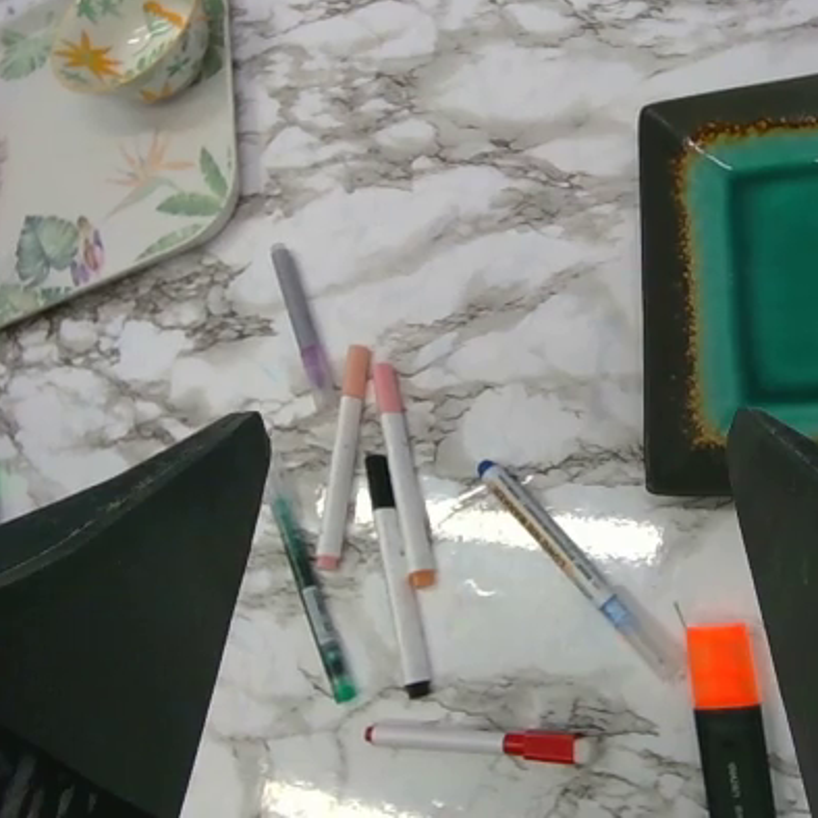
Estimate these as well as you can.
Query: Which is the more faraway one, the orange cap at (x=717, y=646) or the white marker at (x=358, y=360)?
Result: white marker
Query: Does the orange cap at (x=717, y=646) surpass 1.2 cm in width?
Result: Yes
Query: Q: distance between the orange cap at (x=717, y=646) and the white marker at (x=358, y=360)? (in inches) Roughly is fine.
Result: 10
